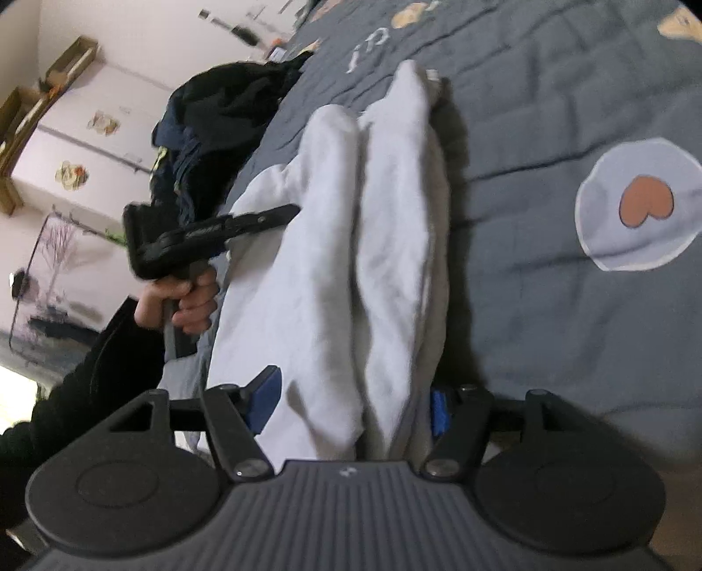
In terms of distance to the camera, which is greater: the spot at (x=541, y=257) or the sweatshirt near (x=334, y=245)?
The sweatshirt near (x=334, y=245).
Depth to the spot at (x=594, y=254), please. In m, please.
Approximately 0.101 m.
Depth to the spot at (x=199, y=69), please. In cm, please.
Approximately 175.8 cm.
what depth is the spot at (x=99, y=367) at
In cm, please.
Approximately 29.4 cm.
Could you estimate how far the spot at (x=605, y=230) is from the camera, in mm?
Approximately 99 mm.
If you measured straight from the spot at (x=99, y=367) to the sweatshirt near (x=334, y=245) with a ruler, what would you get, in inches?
Approximately 13.1 in.
